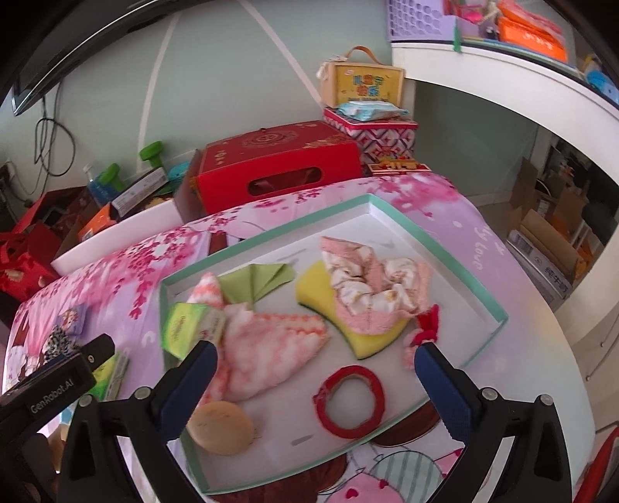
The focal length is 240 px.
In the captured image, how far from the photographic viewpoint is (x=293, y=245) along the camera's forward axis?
11.40 inches

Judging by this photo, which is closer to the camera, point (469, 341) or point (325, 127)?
point (469, 341)

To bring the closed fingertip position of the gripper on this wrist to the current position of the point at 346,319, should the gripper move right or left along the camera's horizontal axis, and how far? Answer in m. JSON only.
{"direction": "right", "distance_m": 0.024}

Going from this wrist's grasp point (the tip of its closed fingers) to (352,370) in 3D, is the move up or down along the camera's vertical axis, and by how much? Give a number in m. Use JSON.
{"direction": "down", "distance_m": 0.038}

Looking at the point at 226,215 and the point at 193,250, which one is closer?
the point at 193,250

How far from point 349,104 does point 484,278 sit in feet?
1.55

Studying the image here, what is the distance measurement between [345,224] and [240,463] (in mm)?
290

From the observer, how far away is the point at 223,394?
0.518 feet

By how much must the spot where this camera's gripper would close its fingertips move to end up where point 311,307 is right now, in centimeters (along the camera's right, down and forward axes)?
(-0.3, -0.3, 9.9)

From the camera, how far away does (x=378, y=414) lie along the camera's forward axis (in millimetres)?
147

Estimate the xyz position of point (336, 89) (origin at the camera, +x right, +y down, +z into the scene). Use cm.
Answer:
(5.6, -45.5, 45.9)

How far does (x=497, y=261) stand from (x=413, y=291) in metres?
0.19

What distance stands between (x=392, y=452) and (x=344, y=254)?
0.531 ft

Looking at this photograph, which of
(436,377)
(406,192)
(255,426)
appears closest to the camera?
(436,377)

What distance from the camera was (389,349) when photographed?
0.19m

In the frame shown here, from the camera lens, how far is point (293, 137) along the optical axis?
0.48m

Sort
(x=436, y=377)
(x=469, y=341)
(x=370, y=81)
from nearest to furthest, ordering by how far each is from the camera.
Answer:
(x=436, y=377) < (x=469, y=341) < (x=370, y=81)

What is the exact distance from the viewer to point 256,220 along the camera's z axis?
0.33 metres

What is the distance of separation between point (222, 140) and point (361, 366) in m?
0.63

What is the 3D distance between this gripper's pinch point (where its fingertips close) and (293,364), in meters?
0.06

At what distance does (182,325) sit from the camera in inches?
6.39

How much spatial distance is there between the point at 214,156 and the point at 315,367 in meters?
0.48

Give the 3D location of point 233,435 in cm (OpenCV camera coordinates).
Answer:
(-5.7, 11.5, 13.3)

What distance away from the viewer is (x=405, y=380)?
17.3 centimetres

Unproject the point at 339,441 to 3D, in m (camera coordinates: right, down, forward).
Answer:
(0.020, 0.129, 0.149)

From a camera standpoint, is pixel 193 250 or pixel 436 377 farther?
pixel 193 250

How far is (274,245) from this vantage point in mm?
284
